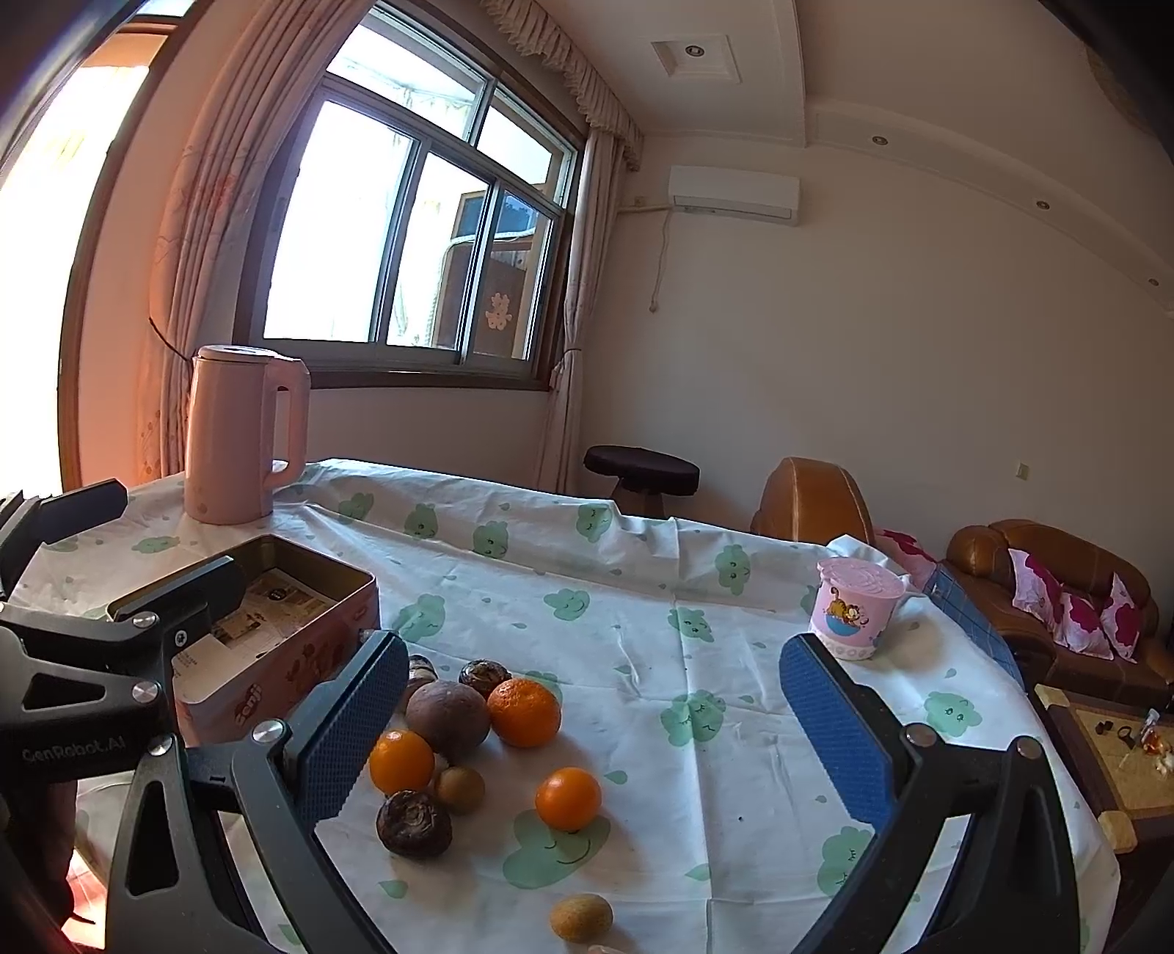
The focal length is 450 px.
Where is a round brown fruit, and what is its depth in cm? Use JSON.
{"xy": [450, 713], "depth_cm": 21.8}
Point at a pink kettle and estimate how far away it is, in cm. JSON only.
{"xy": [230, 481], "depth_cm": 42.0}
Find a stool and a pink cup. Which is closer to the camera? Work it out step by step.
Stool: pixel (646, 475), depth ~ 213.7 cm
Pink cup: pixel (858, 597), depth ~ 37.8 cm
Depths: 37.8 < 213.7
Closer: pink cup
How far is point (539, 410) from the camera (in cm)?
246.1
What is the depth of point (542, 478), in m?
2.523
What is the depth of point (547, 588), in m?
0.463
